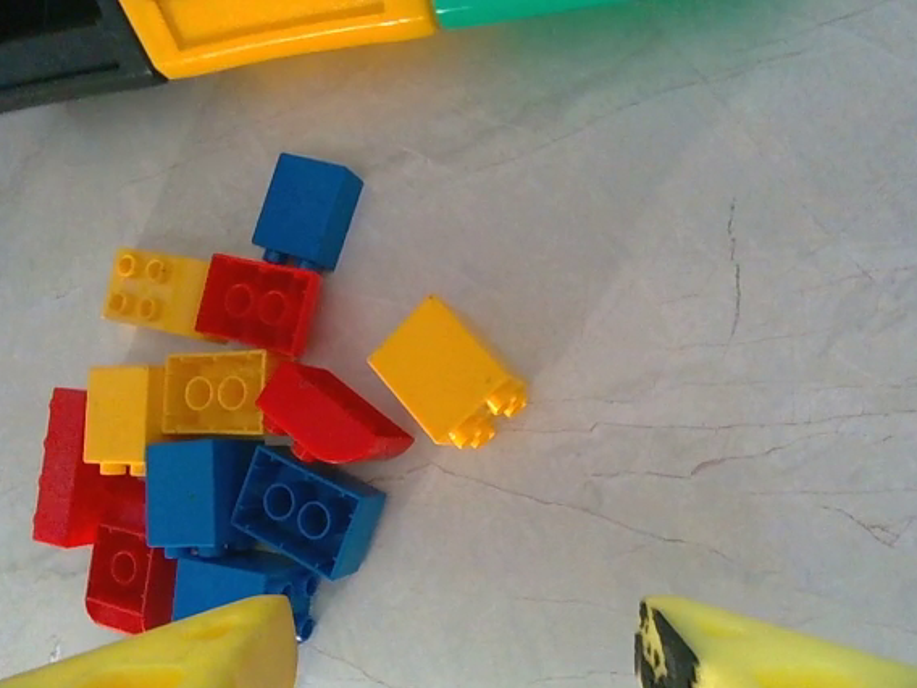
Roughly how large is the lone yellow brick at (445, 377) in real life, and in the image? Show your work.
Real span ≈ 4.7 cm
Edge pixels: (396, 328), (494, 426)
Apparent span = √((494 − 396)² + (426 − 328)²) = 139 px
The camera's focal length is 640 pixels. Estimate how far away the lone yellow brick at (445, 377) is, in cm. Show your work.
Distance from the camera = focal length × real span / apparent span = 640 × 4.7 / 139 = 21.6 cm
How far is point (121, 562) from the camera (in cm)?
25.3
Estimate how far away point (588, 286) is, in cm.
22.1
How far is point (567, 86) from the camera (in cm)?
23.0
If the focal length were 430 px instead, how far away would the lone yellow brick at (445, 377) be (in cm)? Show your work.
Distance from the camera = focal length × real span / apparent span = 430 × 4.7 / 139 = 14.5 cm
